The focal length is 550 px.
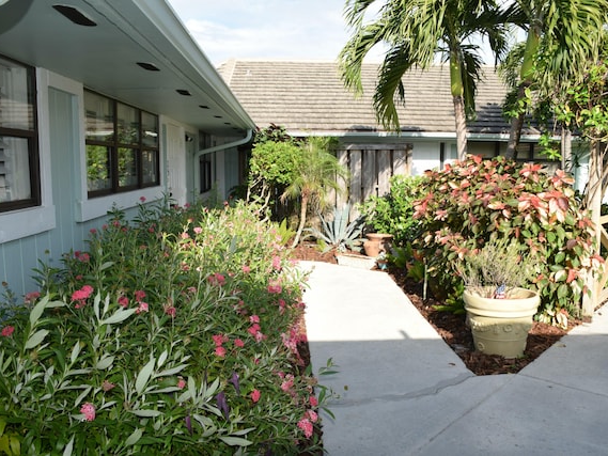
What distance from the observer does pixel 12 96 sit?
3496 mm

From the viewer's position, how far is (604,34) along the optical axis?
18.0 ft

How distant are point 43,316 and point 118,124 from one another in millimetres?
3705

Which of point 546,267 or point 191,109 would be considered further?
point 191,109

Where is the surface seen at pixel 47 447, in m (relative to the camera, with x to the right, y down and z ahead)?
(-0.80, 0.69, 1.74)

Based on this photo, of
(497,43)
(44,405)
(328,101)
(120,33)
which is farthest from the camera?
(328,101)

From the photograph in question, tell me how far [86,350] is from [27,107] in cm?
220

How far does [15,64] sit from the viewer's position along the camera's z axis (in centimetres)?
352

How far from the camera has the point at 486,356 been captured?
4702 mm

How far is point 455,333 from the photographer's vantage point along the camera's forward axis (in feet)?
18.1

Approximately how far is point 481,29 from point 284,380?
7.31 m

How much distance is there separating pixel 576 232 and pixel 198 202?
413 cm

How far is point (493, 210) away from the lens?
5.42 meters

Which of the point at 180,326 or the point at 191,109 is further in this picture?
the point at 191,109

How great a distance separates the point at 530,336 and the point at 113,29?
14.6ft

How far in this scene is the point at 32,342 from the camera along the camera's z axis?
5.84 feet

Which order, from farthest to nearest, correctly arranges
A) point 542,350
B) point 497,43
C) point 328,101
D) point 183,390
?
point 328,101 → point 497,43 → point 542,350 → point 183,390

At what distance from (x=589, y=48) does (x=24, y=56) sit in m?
4.91

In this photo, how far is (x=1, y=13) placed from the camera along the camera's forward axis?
241cm

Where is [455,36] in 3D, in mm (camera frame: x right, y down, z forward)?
(2126, -2680, 7735)

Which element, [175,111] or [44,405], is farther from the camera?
[175,111]

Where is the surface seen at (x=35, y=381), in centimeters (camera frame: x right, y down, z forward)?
(-89, 51, 186)

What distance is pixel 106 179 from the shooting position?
17.8 feet
